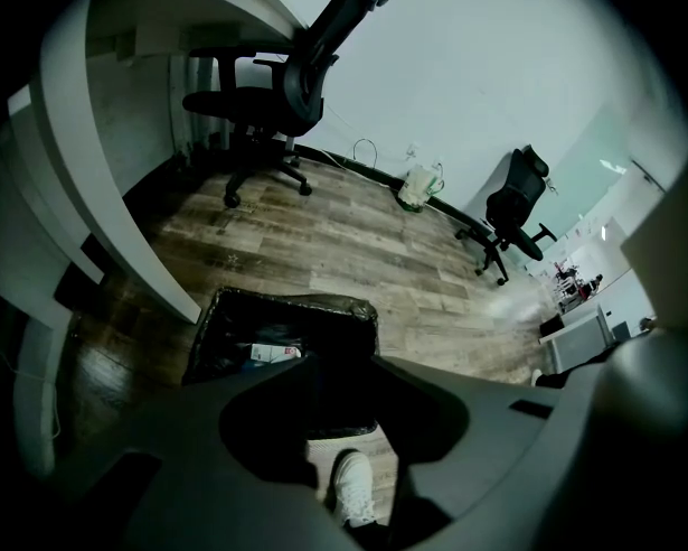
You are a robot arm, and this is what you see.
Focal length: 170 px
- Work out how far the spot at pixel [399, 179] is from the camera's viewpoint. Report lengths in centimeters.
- 129.1cm
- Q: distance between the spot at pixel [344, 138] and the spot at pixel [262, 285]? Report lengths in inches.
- 46.2in
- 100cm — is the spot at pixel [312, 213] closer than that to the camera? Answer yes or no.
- yes
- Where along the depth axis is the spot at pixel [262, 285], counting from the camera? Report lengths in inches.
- 21.2in
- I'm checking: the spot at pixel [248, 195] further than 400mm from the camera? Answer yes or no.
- yes
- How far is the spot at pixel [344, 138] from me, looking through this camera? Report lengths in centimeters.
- 102.6cm
